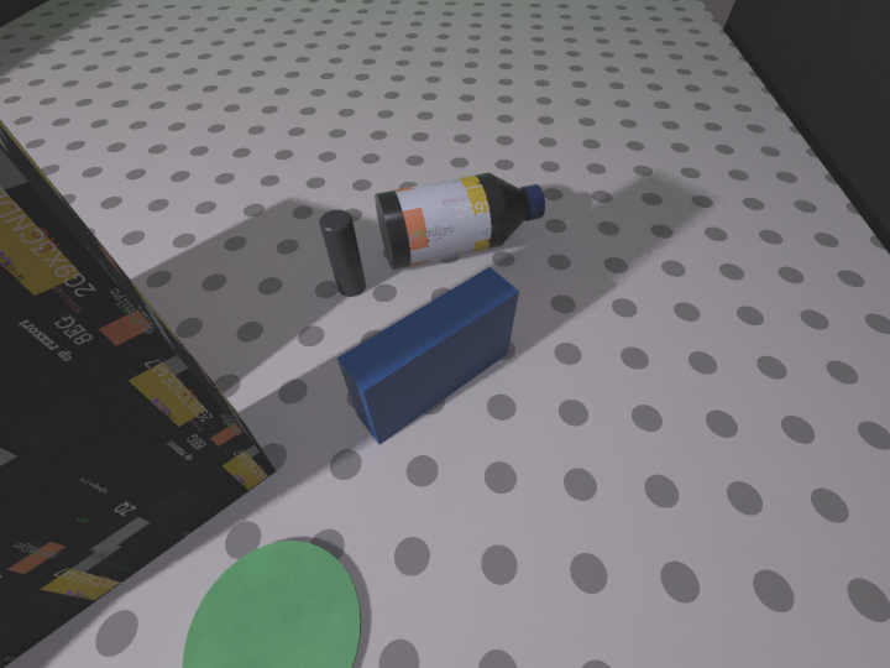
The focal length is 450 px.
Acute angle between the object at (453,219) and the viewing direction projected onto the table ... 73°
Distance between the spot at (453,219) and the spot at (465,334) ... 12 centimetres
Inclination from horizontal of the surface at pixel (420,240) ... 72°
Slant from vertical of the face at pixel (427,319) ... 90°
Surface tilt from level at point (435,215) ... 41°
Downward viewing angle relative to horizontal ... 53°
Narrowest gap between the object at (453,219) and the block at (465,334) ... 7 centimetres
